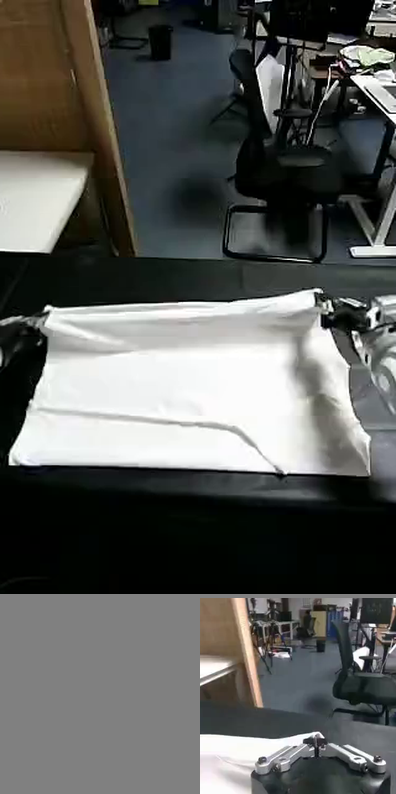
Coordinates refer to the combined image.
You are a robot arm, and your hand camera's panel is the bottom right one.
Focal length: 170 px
Please tell me the depth of point (234, 740) as seen from the camera. Measure in m. Leave out the unit.
Answer: 0.36
How far off is the T-shirt at (214, 752) from point (370, 710)? Measure in m. Leave out the unit.
Answer: 2.05
Find out if point (245, 724) is farther than 0.31m from the camera
Answer: yes
Does point (299, 700) appear closer to the camera than the T-shirt at (214, 752) in this picture?
Answer: no
From the camera's point of view, is point (292, 679) more than 6m away?
Answer: no
Tell me how far into the scene point (370, 710) sits, measured from the camera. Measure in m. Leave out the unit.
Answer: 2.10
Compare point (353, 716) with point (222, 669): which one is closer to the camera?
Answer: point (222, 669)
